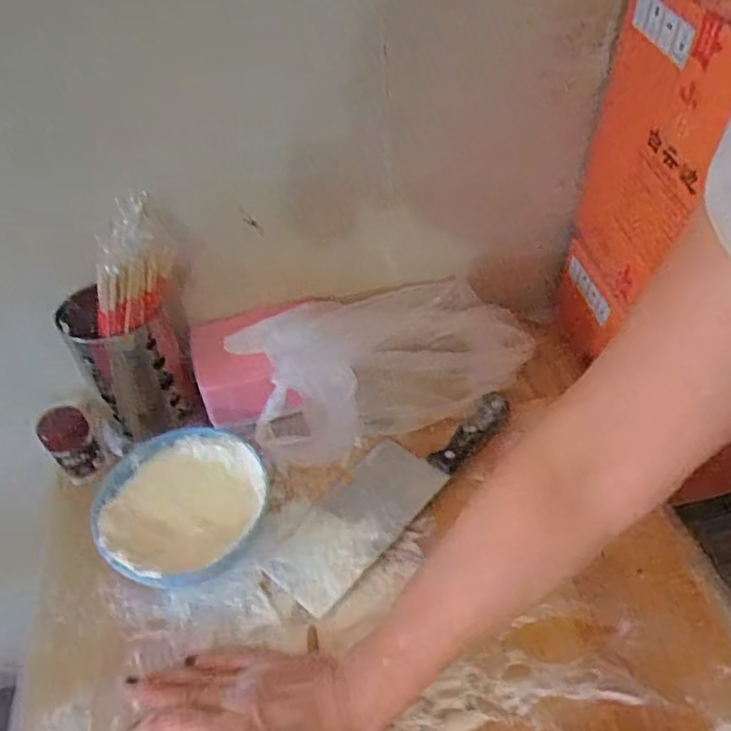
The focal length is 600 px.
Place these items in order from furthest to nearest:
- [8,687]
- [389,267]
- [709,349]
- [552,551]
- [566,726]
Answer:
[8,687] → [389,267] → [566,726] → [552,551] → [709,349]

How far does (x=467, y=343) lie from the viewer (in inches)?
25.94

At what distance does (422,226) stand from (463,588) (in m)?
0.429

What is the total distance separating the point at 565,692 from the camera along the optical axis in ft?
1.495

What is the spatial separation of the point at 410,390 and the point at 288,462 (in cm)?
14.7

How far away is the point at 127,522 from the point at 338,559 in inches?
7.32

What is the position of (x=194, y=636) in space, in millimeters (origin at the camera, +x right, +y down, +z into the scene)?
(-142, 226, 501)

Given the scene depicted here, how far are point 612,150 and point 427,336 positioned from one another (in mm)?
267

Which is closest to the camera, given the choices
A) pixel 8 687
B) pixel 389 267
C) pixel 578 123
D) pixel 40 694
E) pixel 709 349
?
pixel 709 349

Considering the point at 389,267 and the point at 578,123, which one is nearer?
the point at 578,123

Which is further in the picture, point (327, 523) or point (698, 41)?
point (327, 523)

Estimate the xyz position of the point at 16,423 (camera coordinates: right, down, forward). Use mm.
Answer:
(-439, 73, 755)

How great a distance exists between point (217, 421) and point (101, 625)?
0.223 metres

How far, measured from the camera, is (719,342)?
0.267 metres

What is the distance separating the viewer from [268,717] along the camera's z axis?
1.344 feet

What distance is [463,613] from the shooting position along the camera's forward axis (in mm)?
377

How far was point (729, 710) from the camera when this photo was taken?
44.0cm

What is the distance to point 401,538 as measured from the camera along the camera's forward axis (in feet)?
1.806

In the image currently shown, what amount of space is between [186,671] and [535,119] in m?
0.602

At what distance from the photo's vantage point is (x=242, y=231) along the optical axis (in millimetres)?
649

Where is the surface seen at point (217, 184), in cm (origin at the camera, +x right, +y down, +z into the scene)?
(-14.0, -17.1, 56.8)

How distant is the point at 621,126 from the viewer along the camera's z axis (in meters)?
0.601
